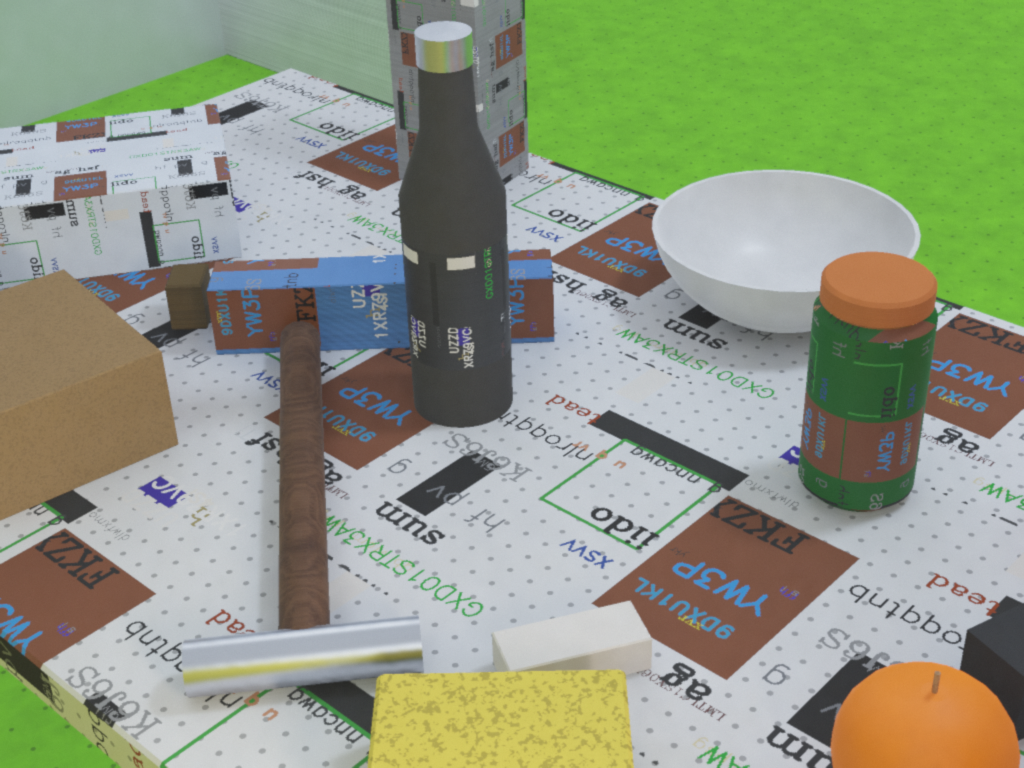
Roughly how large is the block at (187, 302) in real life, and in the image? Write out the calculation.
Physical size ≈ 4.2 cm
Endpoints: (187, 264), (188, 328)
Apparent size = √((188 − 187)² + (328 − 264)²) = 64 px
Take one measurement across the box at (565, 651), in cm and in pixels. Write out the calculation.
Physical size ≈ 7.2 cm
Endpoints: (496, 667), (647, 633)
Apparent size = √((647 − 496)² + (667 − 633)²) = 155 px
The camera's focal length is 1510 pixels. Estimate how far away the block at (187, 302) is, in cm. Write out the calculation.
Depth = focal length × physical size ÷ apparent size = 1510 × 4.2 ÷ 64 = 99.1 cm
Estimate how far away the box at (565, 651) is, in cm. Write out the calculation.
Depth = focal length × physical size ÷ apparent size = 1510 × 7.2 ÷ 155 = 70.1 cm
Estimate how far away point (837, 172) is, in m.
3.10
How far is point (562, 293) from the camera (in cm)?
101.6
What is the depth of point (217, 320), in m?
0.95
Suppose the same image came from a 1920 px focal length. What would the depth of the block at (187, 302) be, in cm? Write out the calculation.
Depth = focal length × physical size ÷ apparent size = 1920 × 4.2 ÷ 64 = 126.0 cm
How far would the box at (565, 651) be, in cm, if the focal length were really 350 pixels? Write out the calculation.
Depth = focal length × physical size ÷ apparent size = 350 × 7.2 ÷ 155 = 16.3 cm
